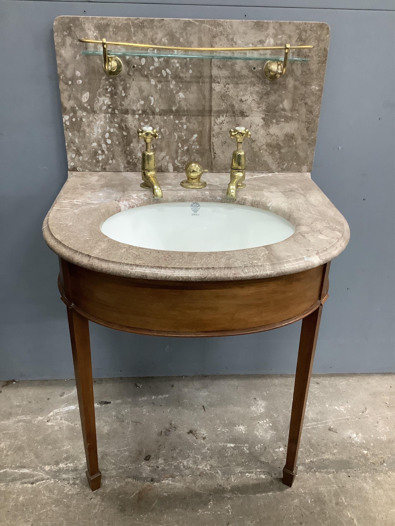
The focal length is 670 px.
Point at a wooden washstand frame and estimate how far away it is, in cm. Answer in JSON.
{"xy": [190, 321], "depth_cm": 136.1}
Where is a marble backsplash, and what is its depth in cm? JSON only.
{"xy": [188, 94], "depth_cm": 169.2}
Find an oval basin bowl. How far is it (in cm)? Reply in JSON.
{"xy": [197, 228], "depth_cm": 168.4}
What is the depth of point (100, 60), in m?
1.651
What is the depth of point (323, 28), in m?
1.659
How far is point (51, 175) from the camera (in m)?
1.820
